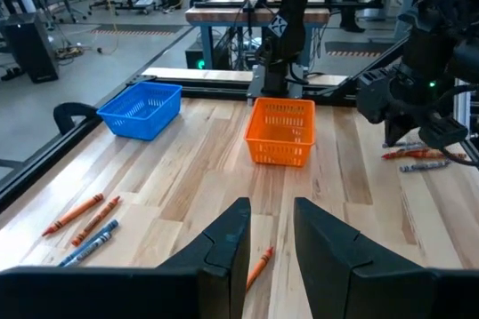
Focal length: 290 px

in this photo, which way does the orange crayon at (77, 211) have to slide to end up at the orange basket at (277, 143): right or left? right
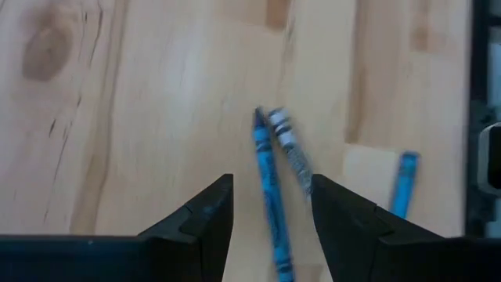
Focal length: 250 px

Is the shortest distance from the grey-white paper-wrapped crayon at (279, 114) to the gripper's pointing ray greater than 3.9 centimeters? No
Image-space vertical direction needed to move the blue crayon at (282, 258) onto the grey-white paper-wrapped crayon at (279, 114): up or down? up
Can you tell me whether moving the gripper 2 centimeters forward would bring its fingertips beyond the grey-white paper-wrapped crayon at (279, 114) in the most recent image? No
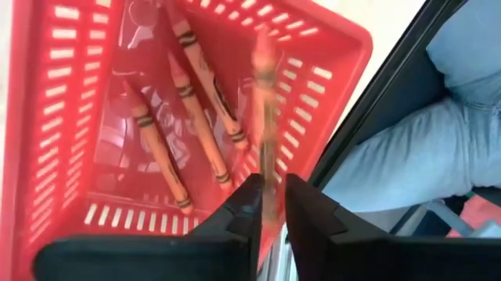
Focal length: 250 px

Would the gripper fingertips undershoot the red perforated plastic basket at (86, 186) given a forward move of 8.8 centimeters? No
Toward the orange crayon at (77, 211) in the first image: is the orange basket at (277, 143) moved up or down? down
